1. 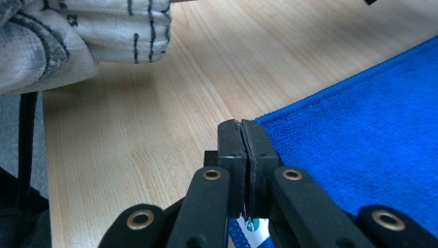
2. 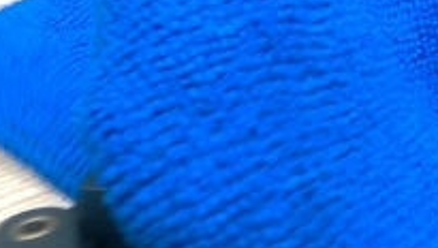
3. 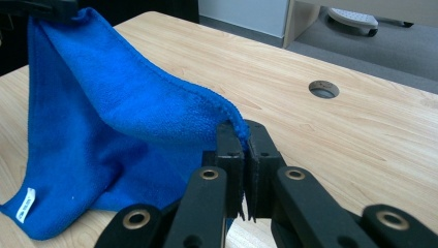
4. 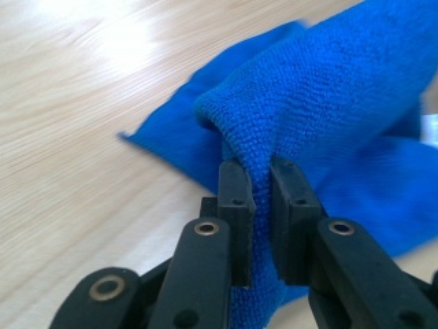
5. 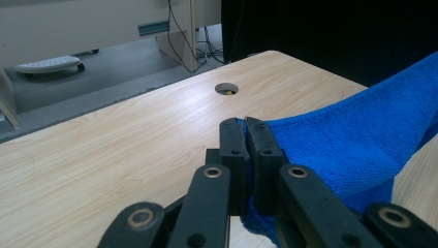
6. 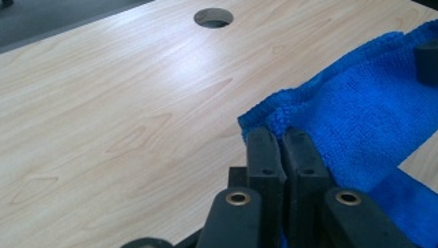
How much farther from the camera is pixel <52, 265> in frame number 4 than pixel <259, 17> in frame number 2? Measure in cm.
7.6 cm
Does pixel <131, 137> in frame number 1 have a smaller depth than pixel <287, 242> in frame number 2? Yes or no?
no
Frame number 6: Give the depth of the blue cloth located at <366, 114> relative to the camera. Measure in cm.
about 12.0 cm
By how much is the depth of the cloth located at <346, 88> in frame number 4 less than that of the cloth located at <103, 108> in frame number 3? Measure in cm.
4.8 cm
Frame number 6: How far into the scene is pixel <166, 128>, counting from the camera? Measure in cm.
about 25.7 cm
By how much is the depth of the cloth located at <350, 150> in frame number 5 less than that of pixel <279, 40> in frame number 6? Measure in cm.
20.0 cm
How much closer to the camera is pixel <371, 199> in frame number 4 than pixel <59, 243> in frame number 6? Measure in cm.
3.1 cm
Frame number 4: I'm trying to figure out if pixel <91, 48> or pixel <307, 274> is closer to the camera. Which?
pixel <307, 274>
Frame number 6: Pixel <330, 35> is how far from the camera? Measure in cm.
about 34.9 cm
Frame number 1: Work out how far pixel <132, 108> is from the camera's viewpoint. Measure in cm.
about 15.9 cm
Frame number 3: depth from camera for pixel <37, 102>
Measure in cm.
about 24.1 cm
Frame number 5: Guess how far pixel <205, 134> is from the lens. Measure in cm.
about 35.5 cm
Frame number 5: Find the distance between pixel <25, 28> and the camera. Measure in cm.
about 107.6 cm
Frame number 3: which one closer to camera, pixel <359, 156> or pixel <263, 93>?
pixel <359, 156>
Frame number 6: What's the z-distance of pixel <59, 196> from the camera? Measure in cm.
about 21.6 cm
